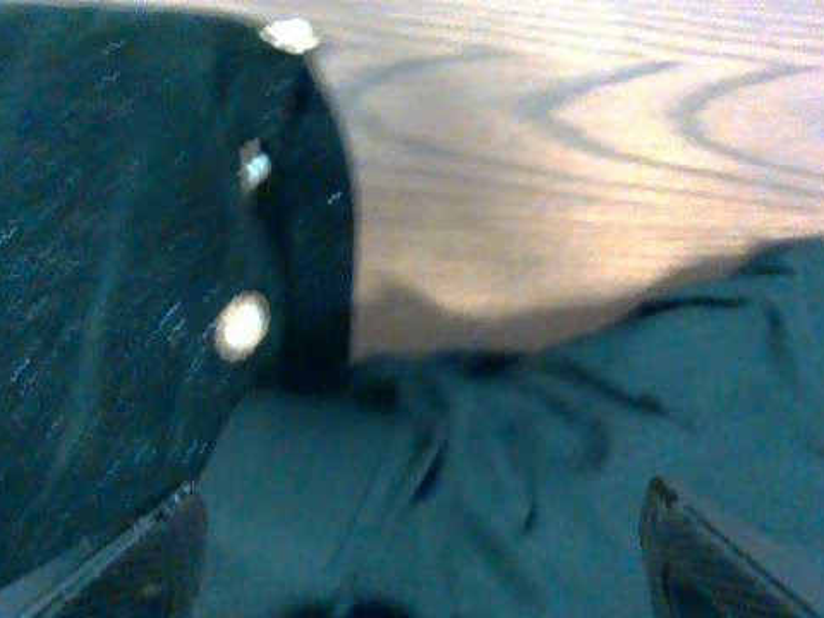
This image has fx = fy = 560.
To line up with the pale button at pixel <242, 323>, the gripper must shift left.
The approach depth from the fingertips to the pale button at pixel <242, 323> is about one hundred twenty-seven millimetres.
